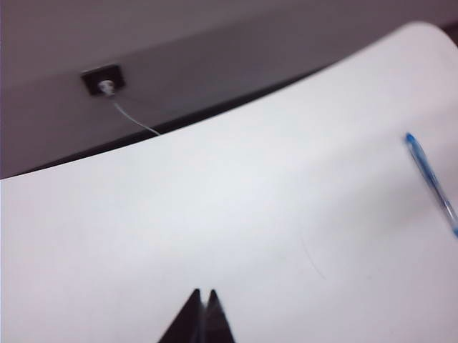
How far to the left or right of where the gripper is pointing is the pen?
A) 250 millimetres to the left
B) 250 millimetres to the right
B) 250 millimetres to the right
how far do the fingers have to go forward to get to the pen
A) 559 millimetres
B) 338 millimetres
C) 124 millimetres
D) 205 millimetres
B) 338 millimetres
